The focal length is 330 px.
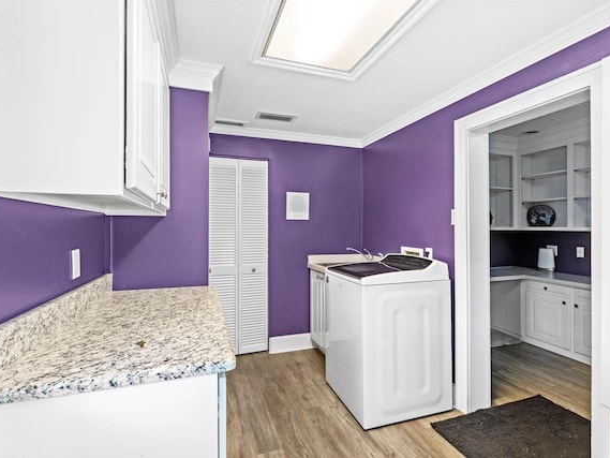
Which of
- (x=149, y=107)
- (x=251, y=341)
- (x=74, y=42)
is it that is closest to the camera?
(x=74, y=42)

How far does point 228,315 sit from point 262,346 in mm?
476

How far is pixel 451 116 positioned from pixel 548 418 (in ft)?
7.00

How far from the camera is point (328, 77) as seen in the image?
2171 millimetres

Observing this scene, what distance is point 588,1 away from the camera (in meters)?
1.43

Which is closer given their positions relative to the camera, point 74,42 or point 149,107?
point 74,42

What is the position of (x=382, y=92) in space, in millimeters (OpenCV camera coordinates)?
(563, -990, 2412)

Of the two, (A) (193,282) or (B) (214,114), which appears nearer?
(A) (193,282)

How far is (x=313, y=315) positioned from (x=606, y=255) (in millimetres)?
2451

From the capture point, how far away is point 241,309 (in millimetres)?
3280

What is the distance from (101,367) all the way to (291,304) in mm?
2659

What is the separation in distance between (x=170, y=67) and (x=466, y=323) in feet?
8.10

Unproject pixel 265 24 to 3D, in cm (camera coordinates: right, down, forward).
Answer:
(-19, -98, 161)

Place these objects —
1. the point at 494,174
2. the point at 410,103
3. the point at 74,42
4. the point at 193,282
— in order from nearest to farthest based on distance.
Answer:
the point at 74,42 → the point at 193,282 → the point at 410,103 → the point at 494,174

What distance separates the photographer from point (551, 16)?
1537mm

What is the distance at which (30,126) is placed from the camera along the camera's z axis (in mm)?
820

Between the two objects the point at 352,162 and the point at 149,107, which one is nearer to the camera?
the point at 149,107

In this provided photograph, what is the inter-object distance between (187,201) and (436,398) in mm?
2113

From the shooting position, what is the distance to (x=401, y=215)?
117 inches

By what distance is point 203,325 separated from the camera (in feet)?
4.12

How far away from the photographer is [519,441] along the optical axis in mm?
1943

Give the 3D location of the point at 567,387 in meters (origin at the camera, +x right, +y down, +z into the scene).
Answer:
(2.05, 1.24, 2.56)

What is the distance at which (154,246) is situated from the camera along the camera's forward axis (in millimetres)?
2026
